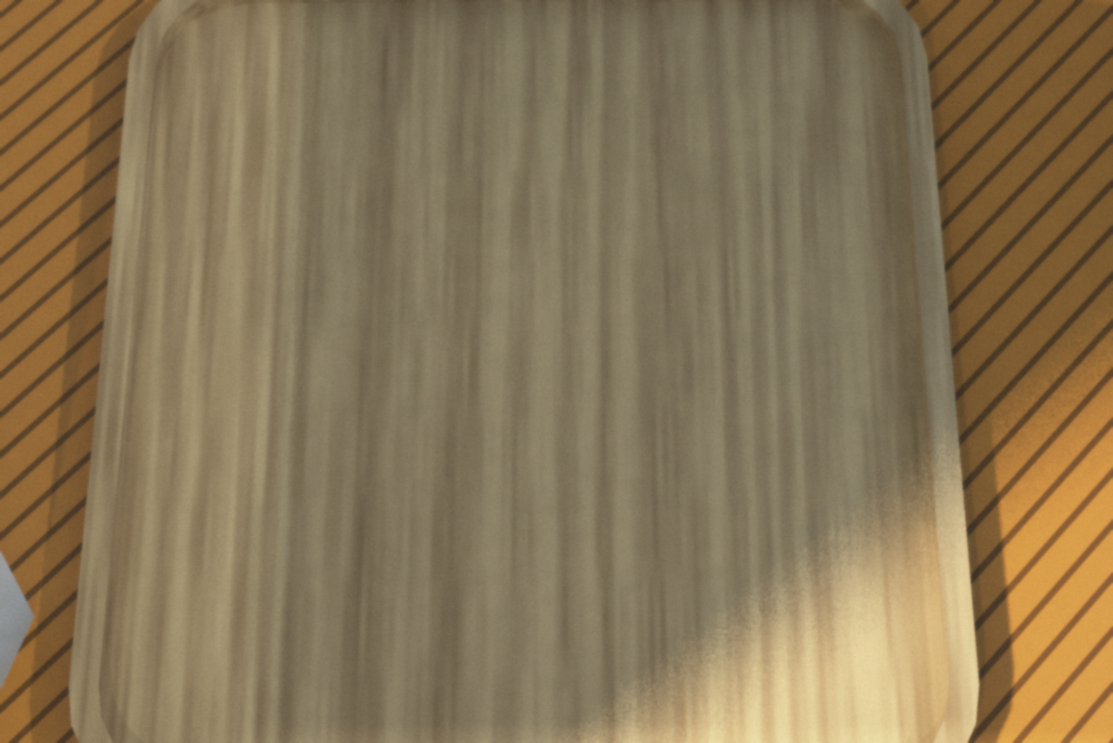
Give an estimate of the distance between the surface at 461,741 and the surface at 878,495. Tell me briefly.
distance from the surface at 461,741 to the surface at 878,495 is roughly 12.7 cm
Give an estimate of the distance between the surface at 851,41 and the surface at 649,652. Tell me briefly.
distance from the surface at 851,41 to the surface at 649,652 is roughly 19.7 cm
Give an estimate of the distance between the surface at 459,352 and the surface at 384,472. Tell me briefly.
distance from the surface at 459,352 to the surface at 384,472 is roughly 4.1 cm
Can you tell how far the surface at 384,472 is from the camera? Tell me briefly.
The depth of the surface at 384,472 is 65.2 cm.
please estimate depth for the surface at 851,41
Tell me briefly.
From where the picture was taken, the surface at 851,41 is about 71.5 cm away.
